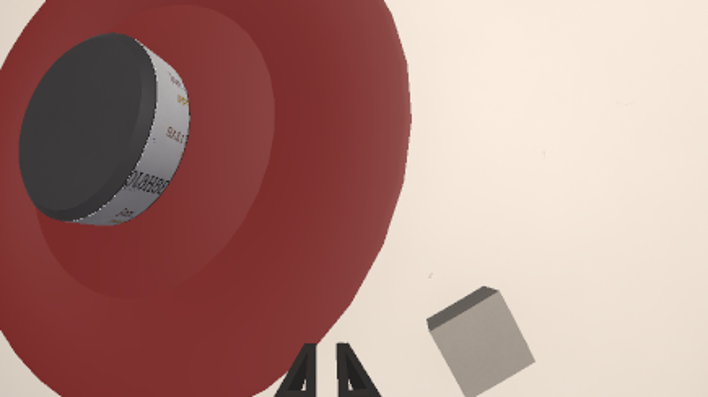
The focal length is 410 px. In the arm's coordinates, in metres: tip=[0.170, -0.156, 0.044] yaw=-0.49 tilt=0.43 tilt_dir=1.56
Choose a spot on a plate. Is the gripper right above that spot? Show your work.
Plate: pixel (236, 192)
Where the gripper would land: (347, 330)
Gap right in the picture ≈ -0.044 m
Gap up in the picture ≈ 0.055 m
Picture right, in the arm's axes = (cos(yaw), sin(yaw)) = (cos(-0.49), sin(-0.49)) = (0.882, -0.471)
Picture up, in the arm's axes = (-sin(yaw), cos(yaw)) = (0.471, 0.882)
Move = gap right × picture right + gap up × picture up = -0.044 × (0.882, -0.471) + 0.055 × (0.471, 0.882) = (-0.013, 0.069) m
New position = tip + move = (0.170, -0.156) + (-0.013, 0.069) = (0.157, -0.087) m
Distance to move = √((-0.013)² + 0.069²) = 0.070 m
Lined up (within 0.02 m)? 0.070 ≥ 0.02, so no
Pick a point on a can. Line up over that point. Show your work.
Can: pixel (103, 132)
Where the gripper would land: (347, 330)
Gap right in the picture ≈ -0.087 m
Gap up in the picture ≈ 0.077 m
Picture right, in the arm's axes = (cos(yaw), sin(yaw)) = (cos(-0.49), sin(-0.49)) = (0.882, -0.471)
Picture up, in the arm's axes = (-sin(yaw), cos(yaw)) = (0.471, 0.882)
Move = gap right × picture right + gap up × picture up = -0.087 × (0.882, -0.471) + 0.077 × (0.471, 0.882) = (-0.040, 0.109) m
New position = tip + move = (0.170, -0.156) + (-0.040, 0.109) = (0.130, -0.047) m
Distance to move = √((-0.040)² + 0.109²) = 0.116 m
Lined up to begin with (within 0.02 m)? 0.116 ≥ 0.02, so no
